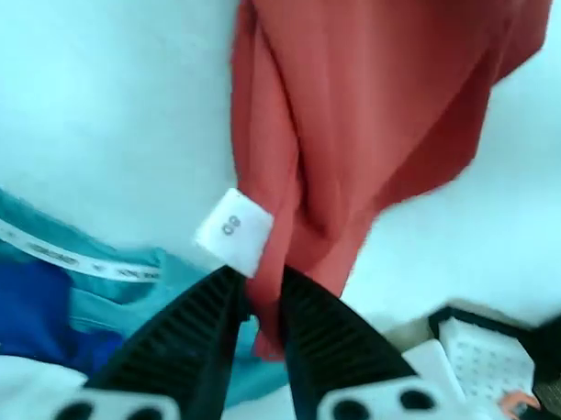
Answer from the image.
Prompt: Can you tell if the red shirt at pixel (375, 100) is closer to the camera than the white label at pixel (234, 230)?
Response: No

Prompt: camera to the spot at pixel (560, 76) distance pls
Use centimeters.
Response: 19.5 cm

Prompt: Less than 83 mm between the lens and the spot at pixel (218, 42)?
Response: No

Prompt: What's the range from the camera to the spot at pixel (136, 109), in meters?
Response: 0.204 m

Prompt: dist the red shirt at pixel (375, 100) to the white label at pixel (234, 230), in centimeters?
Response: 9.5 cm

